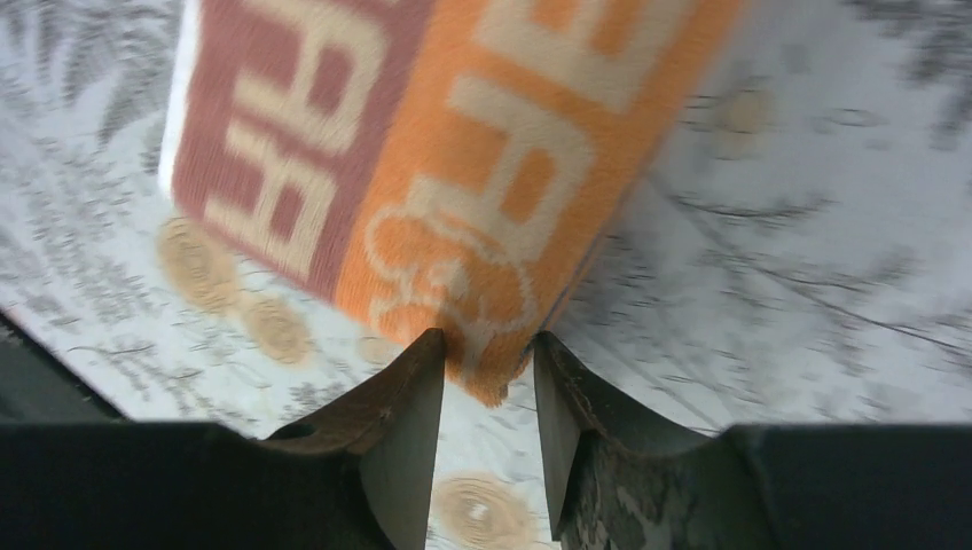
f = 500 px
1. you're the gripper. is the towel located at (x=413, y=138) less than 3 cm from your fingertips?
No.
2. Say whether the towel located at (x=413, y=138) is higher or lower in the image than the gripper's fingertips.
Higher.
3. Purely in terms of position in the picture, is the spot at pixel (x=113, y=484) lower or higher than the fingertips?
Lower.
